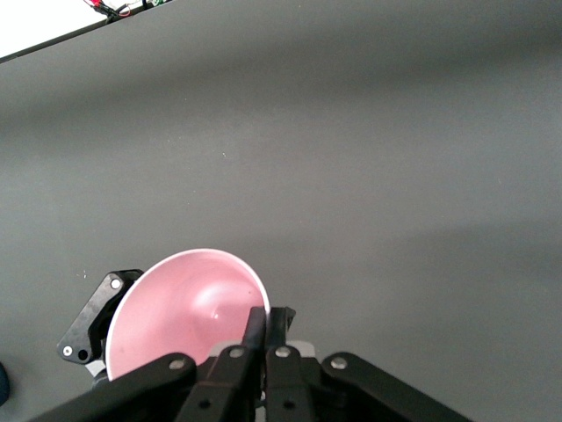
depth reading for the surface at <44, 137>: 63.7 cm
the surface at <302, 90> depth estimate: 48.8 cm
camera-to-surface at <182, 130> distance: 55.3 cm
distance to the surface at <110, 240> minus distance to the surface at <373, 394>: 54.0 cm
